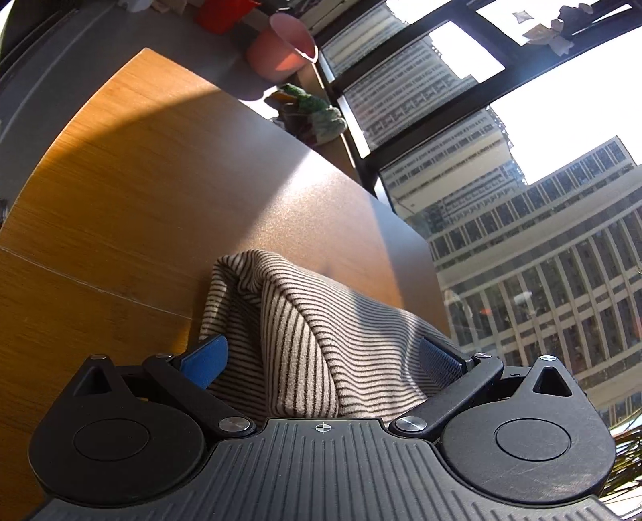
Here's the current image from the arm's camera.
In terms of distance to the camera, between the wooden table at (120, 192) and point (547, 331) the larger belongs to point (547, 331).
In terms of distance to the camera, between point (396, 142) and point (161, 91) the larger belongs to point (396, 142).
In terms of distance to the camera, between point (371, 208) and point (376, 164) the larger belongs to point (376, 164).
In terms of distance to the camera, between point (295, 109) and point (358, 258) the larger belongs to point (295, 109).
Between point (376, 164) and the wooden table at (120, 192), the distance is 1.347 meters.
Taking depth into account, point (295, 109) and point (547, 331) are 1.587 meters apart.
